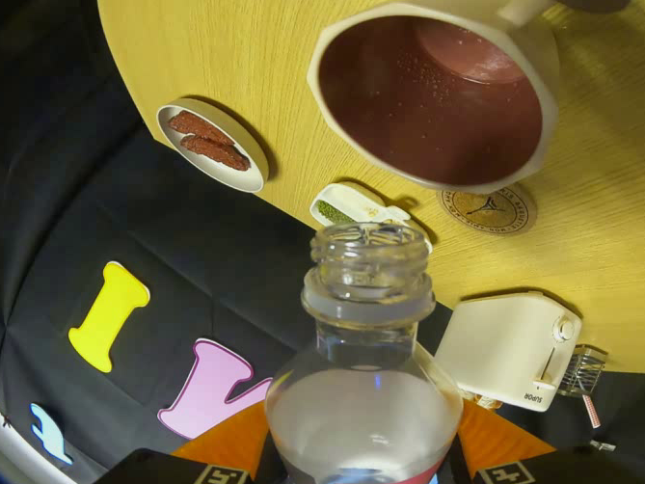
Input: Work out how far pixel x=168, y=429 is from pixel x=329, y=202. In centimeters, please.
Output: About 70.1 cm apart.
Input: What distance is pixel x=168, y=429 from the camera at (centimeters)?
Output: It's about 56.2 cm away.
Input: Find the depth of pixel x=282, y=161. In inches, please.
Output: Looks like 16.3 in.
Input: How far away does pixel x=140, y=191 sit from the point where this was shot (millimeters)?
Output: About 726 mm from the camera.
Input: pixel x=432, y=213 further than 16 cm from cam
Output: Yes.
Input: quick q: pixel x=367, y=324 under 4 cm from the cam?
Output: No.
